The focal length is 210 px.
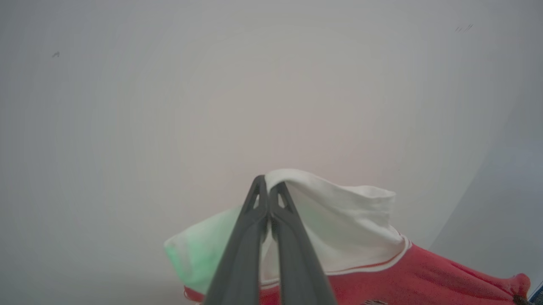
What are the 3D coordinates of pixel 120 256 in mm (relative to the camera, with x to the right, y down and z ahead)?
(-248, 185, 335)

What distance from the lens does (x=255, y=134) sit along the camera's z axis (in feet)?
1.07

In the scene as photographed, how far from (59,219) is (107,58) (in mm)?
260

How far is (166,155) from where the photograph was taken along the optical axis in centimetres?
31.1

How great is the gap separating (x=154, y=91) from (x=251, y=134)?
0.489 feet

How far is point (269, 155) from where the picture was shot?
1.100 ft

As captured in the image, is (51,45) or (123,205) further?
(123,205)

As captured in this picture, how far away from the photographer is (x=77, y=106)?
0.910 feet

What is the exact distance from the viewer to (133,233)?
330 millimetres

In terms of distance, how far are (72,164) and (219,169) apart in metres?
0.21

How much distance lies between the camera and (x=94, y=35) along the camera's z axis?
0.828 feet

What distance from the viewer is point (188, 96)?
29.7cm

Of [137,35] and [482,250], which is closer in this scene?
[137,35]

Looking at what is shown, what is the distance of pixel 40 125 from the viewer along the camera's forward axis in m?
0.27

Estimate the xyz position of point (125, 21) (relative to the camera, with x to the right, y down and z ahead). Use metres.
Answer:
(-0.180, -0.155, 0.254)

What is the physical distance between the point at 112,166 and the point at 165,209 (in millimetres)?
100

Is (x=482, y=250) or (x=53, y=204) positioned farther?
(x=482, y=250)
